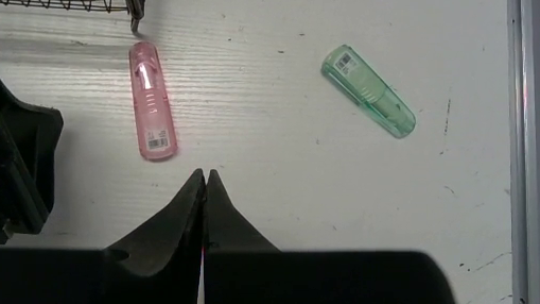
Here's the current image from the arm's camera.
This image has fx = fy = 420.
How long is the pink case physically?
8.4 centimetres or so.
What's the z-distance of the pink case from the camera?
About 29.2 centimetres from the camera.
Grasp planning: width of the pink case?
2.4 centimetres wide.
